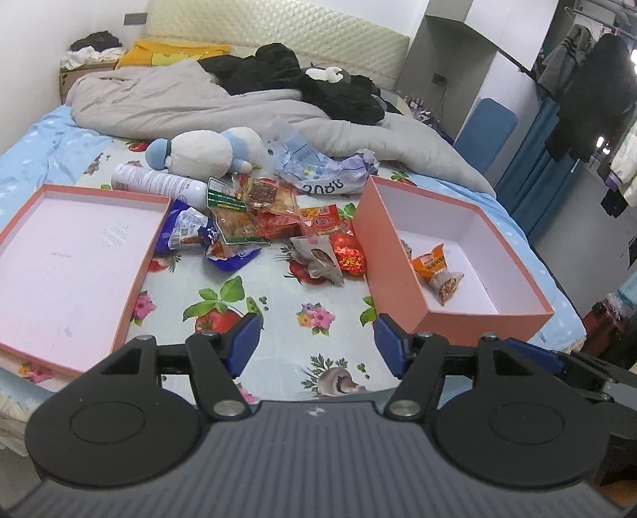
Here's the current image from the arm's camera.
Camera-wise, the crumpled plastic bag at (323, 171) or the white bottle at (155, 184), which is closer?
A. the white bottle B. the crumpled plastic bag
A.
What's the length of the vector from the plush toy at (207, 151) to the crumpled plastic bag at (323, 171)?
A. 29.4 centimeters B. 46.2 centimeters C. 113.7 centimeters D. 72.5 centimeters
A.
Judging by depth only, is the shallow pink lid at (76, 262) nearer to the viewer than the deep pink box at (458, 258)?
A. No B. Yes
B.
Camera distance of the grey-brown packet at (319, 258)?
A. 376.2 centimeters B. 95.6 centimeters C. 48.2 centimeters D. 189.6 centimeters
C.
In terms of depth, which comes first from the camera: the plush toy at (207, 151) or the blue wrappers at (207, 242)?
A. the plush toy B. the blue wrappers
B.
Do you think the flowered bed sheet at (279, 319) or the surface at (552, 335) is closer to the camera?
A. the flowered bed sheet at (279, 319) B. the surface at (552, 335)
A.
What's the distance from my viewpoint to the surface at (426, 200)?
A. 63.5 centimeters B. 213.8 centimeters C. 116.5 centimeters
A.
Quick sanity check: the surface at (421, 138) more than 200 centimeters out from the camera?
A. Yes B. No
B.
